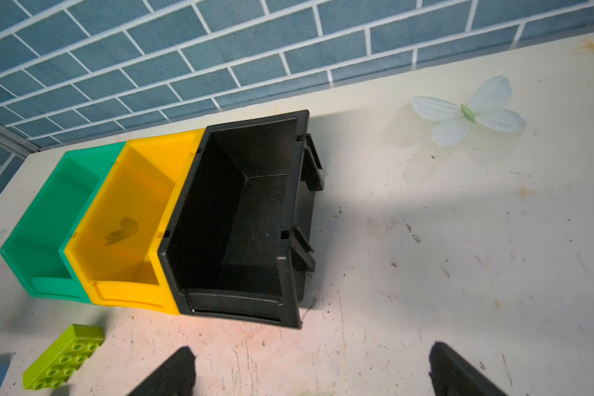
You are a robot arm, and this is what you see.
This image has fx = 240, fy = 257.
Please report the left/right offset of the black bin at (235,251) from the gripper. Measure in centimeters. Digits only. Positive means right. -8.2
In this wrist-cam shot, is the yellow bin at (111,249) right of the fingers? No
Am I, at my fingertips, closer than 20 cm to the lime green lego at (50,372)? No
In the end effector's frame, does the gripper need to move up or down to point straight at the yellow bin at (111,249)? down
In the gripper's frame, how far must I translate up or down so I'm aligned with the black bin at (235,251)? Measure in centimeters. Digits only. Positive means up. -6.9
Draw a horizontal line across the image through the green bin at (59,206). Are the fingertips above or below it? Below
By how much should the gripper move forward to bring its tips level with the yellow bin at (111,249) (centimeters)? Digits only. 17.4
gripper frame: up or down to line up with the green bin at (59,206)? down
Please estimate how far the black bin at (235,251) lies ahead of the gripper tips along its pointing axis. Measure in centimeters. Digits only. 17.2
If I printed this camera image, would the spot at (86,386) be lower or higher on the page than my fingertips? Lower
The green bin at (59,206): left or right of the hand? left
